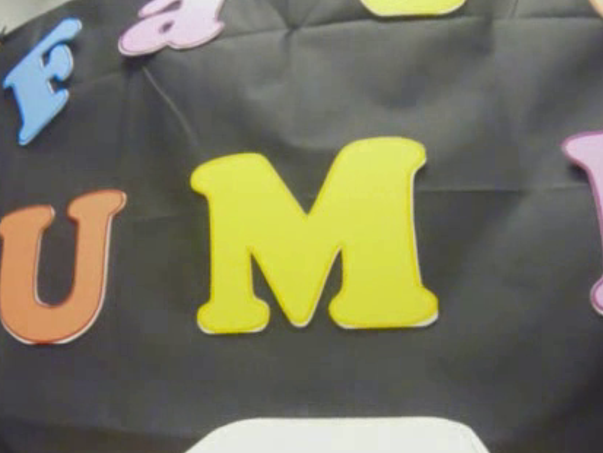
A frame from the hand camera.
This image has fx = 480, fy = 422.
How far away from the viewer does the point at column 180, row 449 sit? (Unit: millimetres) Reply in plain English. The z-distance from the camera to the point at column 180, row 449 is 627 millimetres.
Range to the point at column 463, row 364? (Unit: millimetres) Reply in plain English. The distance from the camera to the point at column 463, row 364 is 568 millimetres.
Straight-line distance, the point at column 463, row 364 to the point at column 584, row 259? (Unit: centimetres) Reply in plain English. The 3D distance between the point at column 463, row 364 and the point at column 584, row 259 comes to 23.8 centimetres.
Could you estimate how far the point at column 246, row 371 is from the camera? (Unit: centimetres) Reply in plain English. The camera sees the point at column 246, row 371 at a depth of 64.5 centimetres.
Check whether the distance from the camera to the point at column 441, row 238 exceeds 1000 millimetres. nope
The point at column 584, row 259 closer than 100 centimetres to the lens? yep
